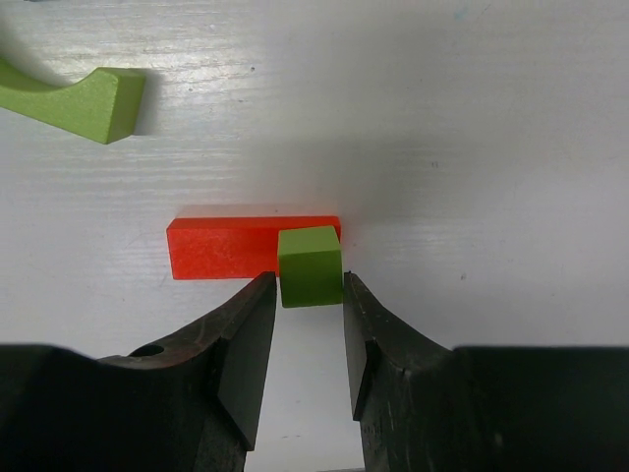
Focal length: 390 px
The red block @ (208, 248) sideways from the fingers: how far? Left by 1.8 in
How far must I push the gripper forward so the fingertips line up with the small green cube? Approximately 0.3 in
How far sideways must you move the gripper to be aligned with the green curved block @ (96, 108)? Left by 2.9 in
